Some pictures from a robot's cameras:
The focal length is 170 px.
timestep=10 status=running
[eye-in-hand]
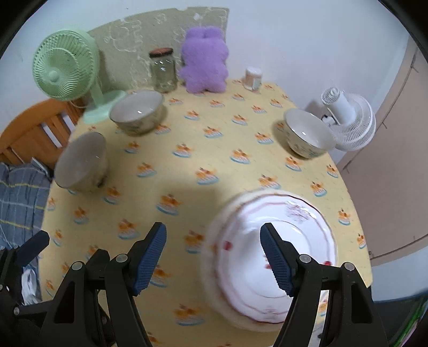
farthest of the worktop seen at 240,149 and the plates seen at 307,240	The worktop
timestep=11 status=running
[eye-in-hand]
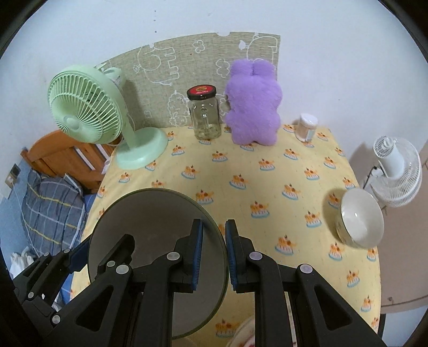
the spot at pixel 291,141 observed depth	16 inches
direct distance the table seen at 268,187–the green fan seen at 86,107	16 inches
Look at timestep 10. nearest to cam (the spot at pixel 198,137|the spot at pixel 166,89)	The spot at pixel 198,137
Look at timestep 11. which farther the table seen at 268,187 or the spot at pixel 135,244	The table seen at 268,187
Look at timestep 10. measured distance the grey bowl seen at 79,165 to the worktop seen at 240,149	13 inches
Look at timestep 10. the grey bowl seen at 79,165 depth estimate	10 inches
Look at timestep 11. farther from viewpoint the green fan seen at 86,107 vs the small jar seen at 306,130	The small jar
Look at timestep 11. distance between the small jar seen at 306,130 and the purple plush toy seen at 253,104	7 inches
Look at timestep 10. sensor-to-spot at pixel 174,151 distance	13 inches
